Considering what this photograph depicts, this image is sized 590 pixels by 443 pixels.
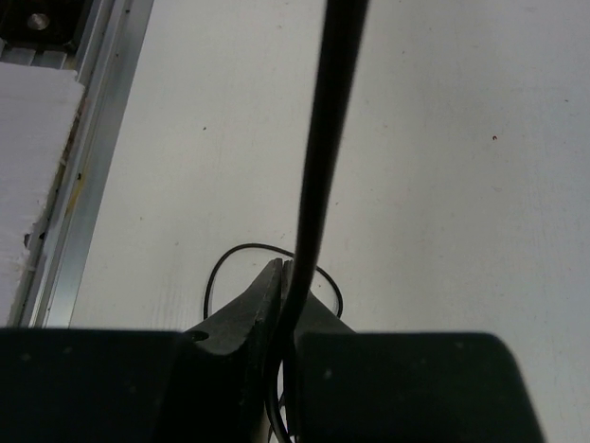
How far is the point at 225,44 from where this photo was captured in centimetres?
37.8

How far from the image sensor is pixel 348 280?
30.4cm

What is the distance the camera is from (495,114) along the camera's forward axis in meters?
0.369

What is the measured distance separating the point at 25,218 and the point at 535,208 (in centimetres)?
44.4

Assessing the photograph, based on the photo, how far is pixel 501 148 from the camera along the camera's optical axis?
356 mm

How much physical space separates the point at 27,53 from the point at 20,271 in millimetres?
221

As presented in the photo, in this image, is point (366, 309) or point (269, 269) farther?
point (366, 309)

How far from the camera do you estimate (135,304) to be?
0.943 ft

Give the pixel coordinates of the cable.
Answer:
[321,138]

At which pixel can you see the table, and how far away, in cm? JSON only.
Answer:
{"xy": [468, 138], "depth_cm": 35.7}

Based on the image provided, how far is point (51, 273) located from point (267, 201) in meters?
0.183

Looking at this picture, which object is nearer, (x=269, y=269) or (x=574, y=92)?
(x=269, y=269)

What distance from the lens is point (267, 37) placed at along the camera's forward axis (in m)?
0.384

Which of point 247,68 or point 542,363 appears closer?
point 542,363

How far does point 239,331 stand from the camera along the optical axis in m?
0.079

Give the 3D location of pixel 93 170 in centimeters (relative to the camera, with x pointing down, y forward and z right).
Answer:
(-4.5, 32.9, -17.9)

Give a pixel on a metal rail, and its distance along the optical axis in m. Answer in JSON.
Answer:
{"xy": [99, 120], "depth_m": 0.348}

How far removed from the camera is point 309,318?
8.9 cm

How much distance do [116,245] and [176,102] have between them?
0.145 m

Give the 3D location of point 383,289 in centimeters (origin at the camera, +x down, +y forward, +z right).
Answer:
(5.6, 30.3, 7.2)
